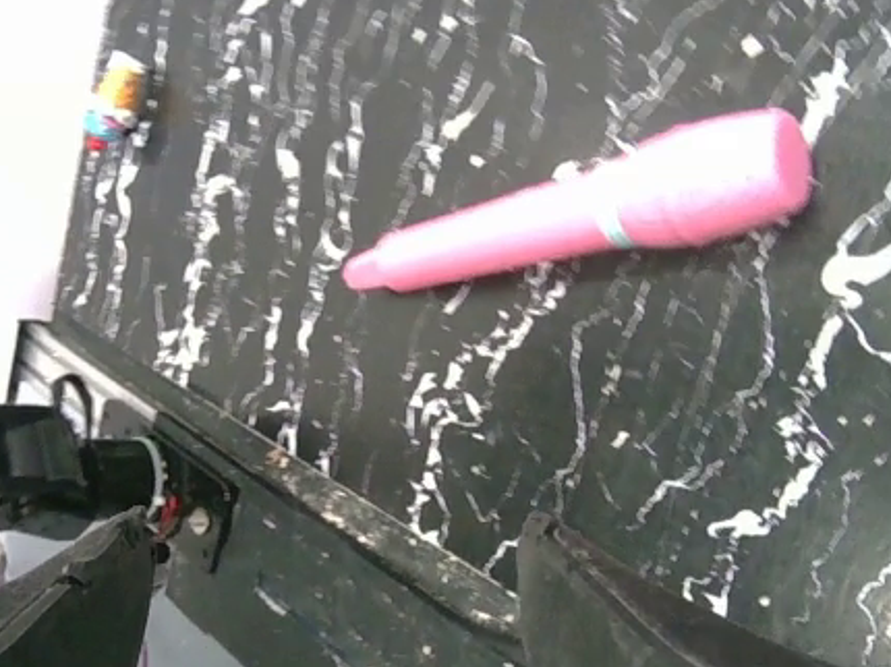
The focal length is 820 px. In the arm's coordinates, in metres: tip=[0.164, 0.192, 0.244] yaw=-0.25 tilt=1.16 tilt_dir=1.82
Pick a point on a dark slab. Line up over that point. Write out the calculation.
Dark slab: at (757, 415)
Going straight down, the gripper lands at: (790, 509)
Gap right in the image ≈ -0.010 m
Gap up in the image ≈ 0.036 m
Image right, in the arm's axes = (cos(yaw), sin(yaw)) = (cos(-0.25), sin(-0.25)) = (0.969, -0.247)
Image up, in the arm's axes = (-sin(yaw), cos(yaw)) = (0.247, 0.969)
Move = gap right * image right + gap up * image up = -0.010 * (0.969, -0.247) + 0.036 * (0.247, 0.969) = (-0.001, 0.037) m
Goal = tip + move = (0.164, 0.192) + (-0.001, 0.037) = (0.163, 0.229) m
Distance to move = sqrt((-0.001)^2 + 0.037^2) = 0.037 m
Lined up to begin with (within 0.02 m)? 0.037 >= 0.02, so no
